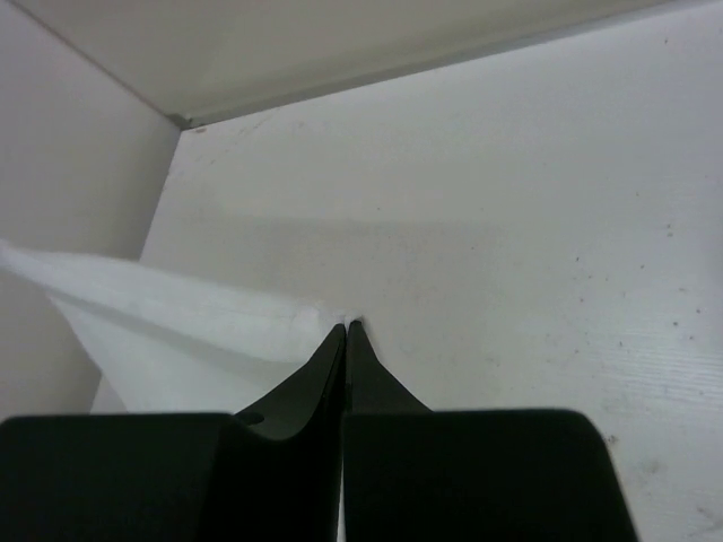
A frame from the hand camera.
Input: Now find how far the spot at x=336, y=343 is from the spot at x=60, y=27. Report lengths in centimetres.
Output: Roughly 84.6 cm.
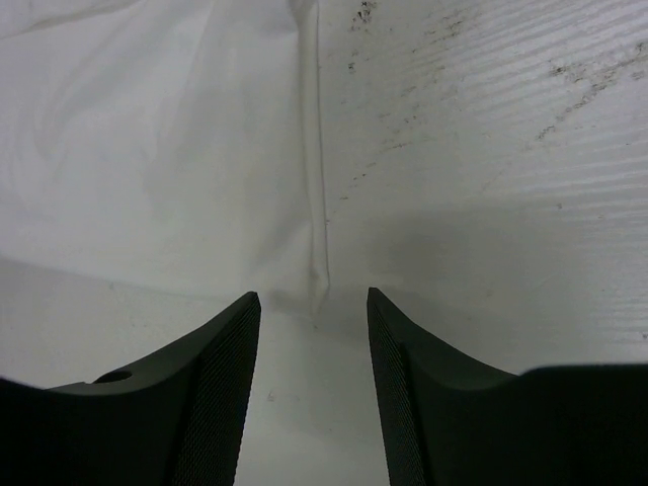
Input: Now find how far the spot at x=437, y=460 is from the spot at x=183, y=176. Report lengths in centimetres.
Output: Roughly 17.2 cm.
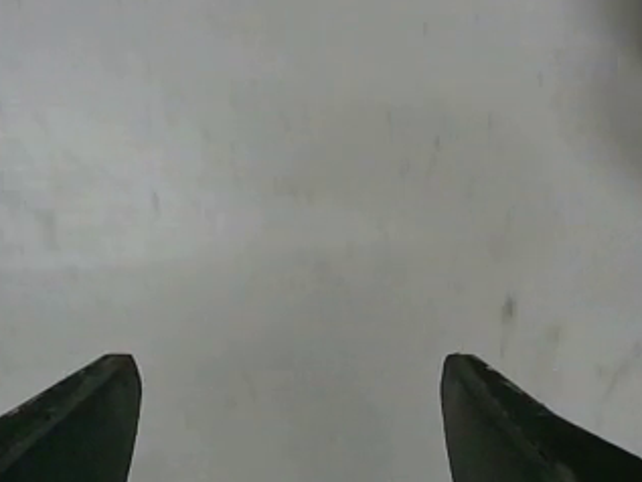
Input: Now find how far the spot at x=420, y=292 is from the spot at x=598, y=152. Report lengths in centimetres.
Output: Roughly 14.2 cm.
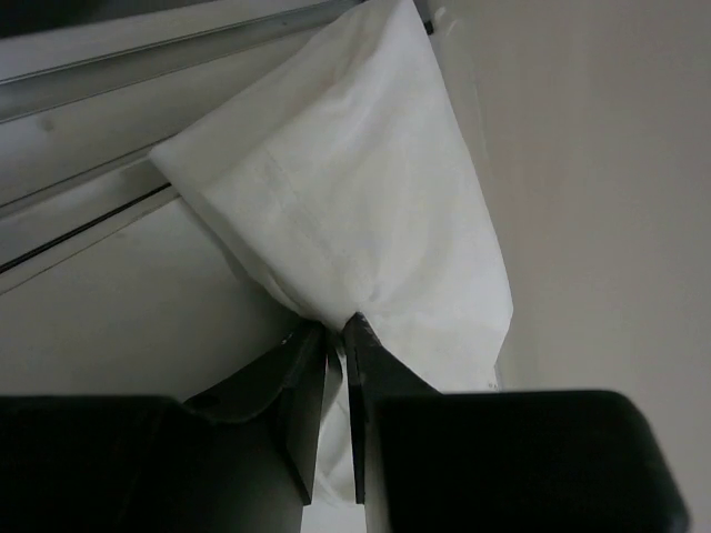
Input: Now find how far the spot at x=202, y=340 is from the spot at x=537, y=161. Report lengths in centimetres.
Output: Roughly 20.1 cm.
